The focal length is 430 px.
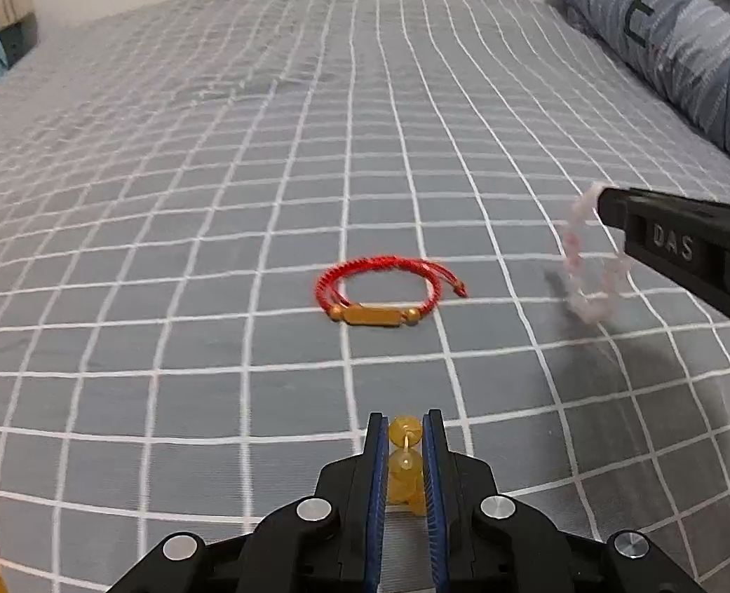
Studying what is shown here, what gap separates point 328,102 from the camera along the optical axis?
1.525ft

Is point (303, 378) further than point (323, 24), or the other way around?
point (323, 24)

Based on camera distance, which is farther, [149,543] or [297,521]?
[149,543]

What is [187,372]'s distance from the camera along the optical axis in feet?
0.666

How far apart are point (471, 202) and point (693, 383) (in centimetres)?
20.2

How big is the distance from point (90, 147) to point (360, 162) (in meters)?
0.333

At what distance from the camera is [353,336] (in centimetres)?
21.8

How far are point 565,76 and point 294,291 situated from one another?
647 millimetres

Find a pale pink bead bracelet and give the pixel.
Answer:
[590,273]

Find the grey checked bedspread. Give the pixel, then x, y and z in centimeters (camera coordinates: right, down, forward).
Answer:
(238,160), at (-11.4, -12.1, 36.1)

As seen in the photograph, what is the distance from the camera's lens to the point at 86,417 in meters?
0.182

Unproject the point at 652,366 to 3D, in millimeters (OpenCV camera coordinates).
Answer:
(165, 39, 206)

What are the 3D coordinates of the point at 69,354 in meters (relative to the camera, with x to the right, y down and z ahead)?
(-0.174, 0.030, 0.208)

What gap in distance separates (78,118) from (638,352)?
27.86 inches

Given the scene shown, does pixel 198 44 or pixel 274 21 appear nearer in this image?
pixel 198 44

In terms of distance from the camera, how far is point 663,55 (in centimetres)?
54.3

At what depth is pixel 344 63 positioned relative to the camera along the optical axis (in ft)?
1.892

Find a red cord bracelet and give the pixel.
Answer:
(386, 295)

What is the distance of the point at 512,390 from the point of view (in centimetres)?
19.8

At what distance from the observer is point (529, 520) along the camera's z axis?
6.5 centimetres
